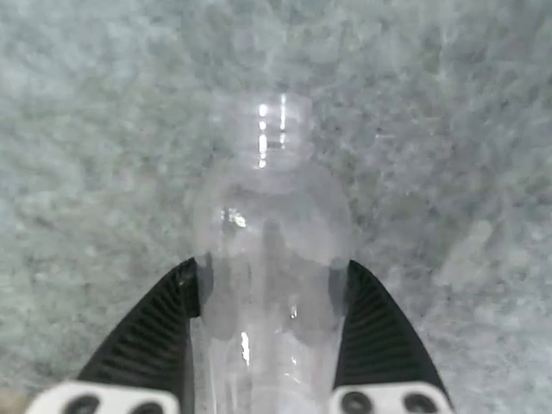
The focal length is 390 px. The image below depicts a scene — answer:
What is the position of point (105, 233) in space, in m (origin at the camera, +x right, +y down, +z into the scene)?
(-0.062, 0.009, 0.136)

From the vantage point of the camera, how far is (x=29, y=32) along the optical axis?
0.112 meters

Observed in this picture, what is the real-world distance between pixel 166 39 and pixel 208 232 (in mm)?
57

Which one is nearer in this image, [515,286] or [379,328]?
[379,328]

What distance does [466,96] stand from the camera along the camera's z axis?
0.114 meters

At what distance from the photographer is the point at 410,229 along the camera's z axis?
0.131 m

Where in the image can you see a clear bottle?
[272, 198]

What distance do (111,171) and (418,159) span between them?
0.323 feet

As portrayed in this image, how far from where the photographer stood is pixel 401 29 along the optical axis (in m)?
0.108

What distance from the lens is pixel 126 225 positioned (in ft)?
0.441

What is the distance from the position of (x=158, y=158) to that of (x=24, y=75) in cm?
4.5

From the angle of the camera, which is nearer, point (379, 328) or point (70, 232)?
point (379, 328)

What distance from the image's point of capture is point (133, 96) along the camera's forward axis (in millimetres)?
117

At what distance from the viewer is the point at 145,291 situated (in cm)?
14.5

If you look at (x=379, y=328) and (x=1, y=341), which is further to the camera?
(x=1, y=341)

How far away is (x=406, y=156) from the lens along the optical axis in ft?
0.399

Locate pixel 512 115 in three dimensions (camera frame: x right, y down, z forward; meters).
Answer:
(0.068, -0.027, 0.116)
